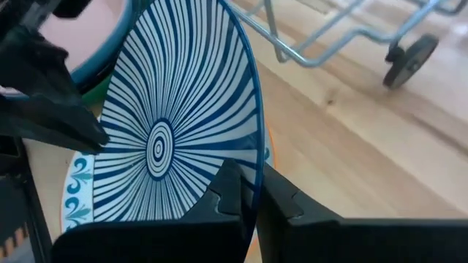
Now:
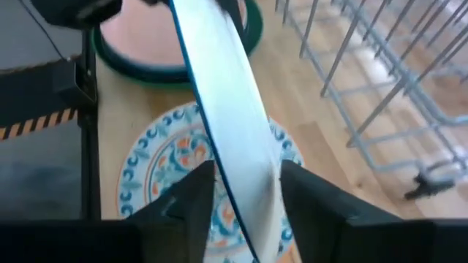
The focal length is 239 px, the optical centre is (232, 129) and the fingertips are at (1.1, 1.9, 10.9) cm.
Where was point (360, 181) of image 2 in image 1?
[329, 97]
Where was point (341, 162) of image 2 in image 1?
[299, 86]
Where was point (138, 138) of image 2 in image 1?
[71, 162]
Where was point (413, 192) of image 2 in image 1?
[391, 74]
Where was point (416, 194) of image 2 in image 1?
[395, 75]
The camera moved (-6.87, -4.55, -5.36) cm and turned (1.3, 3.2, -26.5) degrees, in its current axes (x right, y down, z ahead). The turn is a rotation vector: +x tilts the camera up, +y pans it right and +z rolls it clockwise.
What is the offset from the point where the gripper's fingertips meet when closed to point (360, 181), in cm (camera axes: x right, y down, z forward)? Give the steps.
Same point in image 1: (329, 97)
Lens distortion: small
Without the rotation = (329, 97) rotated by (-1.3, -3.2, 26.5) degrees = (317, 146)
Parallax in x = 317 − 360 = -43 px
Pixels from centre = 317 − 232 = 85 px
Depth = (focal length × move right − pixels from centre × move ahead) / parallax = (239 × (-6.87) − 85 × (-5.36)) / (-43) = (-1641.93 − (-455.6)) / (-43) = -1186.33 / (-43) = 27.6 cm
Right of the camera = (x − centre x) × depth / focal length = (360 − 232) × 27.6 / 239 = 14.8 cm
Down from the camera = (y − centre y) × depth / focal length = (181 − 129) × 27.6 / 239 = 6.0 cm
Offset = (right, down, depth) − fingertips = (14.8, 6.0, 27.6) − (1.1, 1.9, 10.9) = (13.7, 4.1, 16.7) cm
Between the fingers? no
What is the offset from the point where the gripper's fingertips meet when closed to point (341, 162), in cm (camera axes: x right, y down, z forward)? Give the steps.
Same point in image 1: (299, 86)
Lens distortion: small
Without the rotation = (299, 86) rotated by (-1.3, -3.2, 26.5) degrees = (296, 123)
Parallax in x = 296 − 341 = -45 px
Pixels from centre = 296 − 232 = 64 px
Depth = (focal length × move right − pixels from centre × move ahead) / parallax = (239 × (-6.87) − 64 × (-5.36)) / (-45) = (-1641.93 − (-343.04)) / (-45) = -1298.89 / (-45) = 28.9 cm
Right of the camera = (x − centre x) × depth / focal length = (341 − 232) × 28.9 / 239 = 13.2 cm
Down from the camera = (y − centre y) × depth / focal length = (162 − 129) × 28.9 / 239 = 4.0 cm
Offset = (right, down, depth) − fingertips = (13.2, 4.0, 28.9) − (1.1, 1.9, 10.9) = (12.1, 2.1, 18.0) cm
Between the fingers? no
